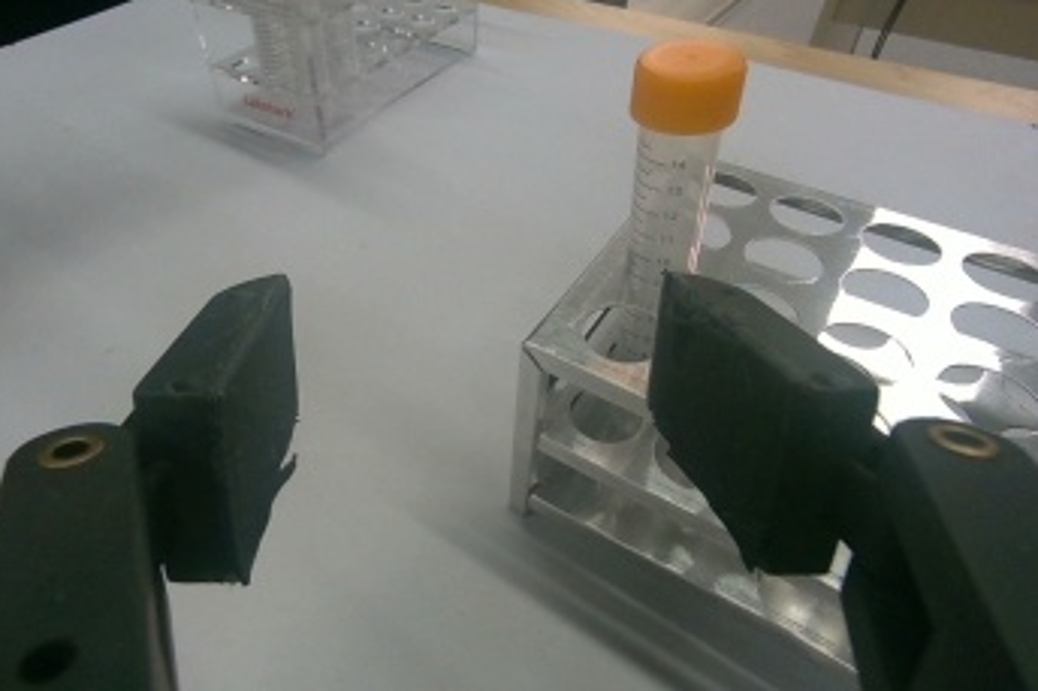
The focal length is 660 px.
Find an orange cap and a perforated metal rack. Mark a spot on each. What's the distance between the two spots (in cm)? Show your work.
Orange cap: pixel (692, 70), depth ≈ 12.3 cm
Perforated metal rack: pixel (927, 303), depth ≈ 15.8 cm
Difference in the image plane ≈ 8.3 cm
Depth difference = 15.8 − 12.3 = 3.5 cm
Distance = √(difference in the image plane² + depth difference²) = √(8.3² + 3.5²) = 9.0 cm
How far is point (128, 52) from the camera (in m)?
0.457
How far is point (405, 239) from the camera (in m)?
0.298
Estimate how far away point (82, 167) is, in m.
0.352
